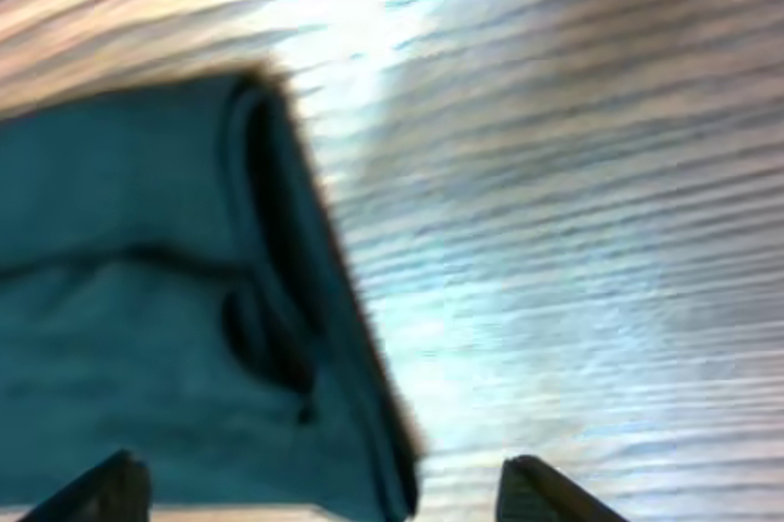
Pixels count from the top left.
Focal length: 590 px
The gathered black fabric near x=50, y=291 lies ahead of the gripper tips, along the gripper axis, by 0.10 m.
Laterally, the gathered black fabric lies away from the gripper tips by 0.09 m to the left.
